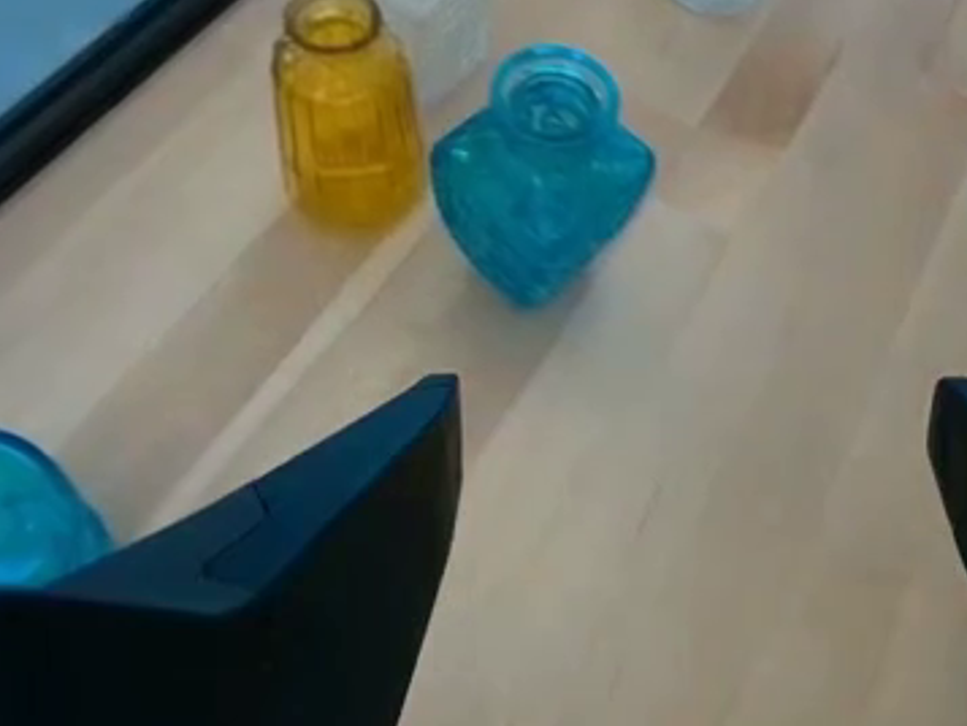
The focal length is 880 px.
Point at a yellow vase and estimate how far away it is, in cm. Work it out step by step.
Pixel: (345, 82)
Endpoints: (276, 117), (413, 100)
Size in the image = √((413 − 276)² + (117 − 100)²) = 138 px
Physical size ≈ 5.6 cm
Depth = focal length × physical size ÷ size in the image = 880 × 5.6 ÷ 138 = 35.7 cm
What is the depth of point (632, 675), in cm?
34.6
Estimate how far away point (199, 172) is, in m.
0.41
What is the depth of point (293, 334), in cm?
38.6
